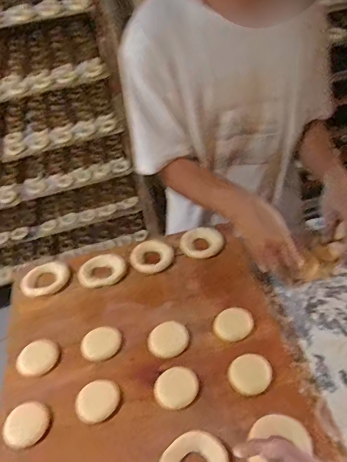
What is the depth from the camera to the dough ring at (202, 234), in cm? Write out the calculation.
Edges: (179, 243), (225, 243)
Physical size parallel to the image plane ≈ 8.9 cm
Apparent size = 225 − 179 = 46 px
Focal length ≈ 410 px
Depth = focal length × physical size / apparent size = 410 × 8.9 / 46 = 79.3 cm
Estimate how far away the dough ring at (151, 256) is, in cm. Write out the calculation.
Edges: (129, 256), (174, 256)
Physical size parallel to the image plane ≈ 8.5 cm
Apparent size = 174 − 129 = 45 px
Depth = focal length × physical size / apparent size = 410 × 8.5 / 45 = 77.4 cm
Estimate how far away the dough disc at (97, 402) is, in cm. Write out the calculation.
Edges: (74, 401), (121, 401)
Physical size parallel to the image plane ≈ 6.5 cm
Apparent size = 121 − 74 = 47 px
Depth = focal length × physical size / apparent size = 410 × 6.5 / 47 = 56.7 cm
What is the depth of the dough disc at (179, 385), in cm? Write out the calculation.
Edges: (153, 388), (200, 388)
Physical size parallel to the image plane ≈ 6.6 cm
Apparent size = 200 − 153 = 47 px
Depth = focal length × physical size / apparent size = 410 × 6.6 / 47 = 57.6 cm
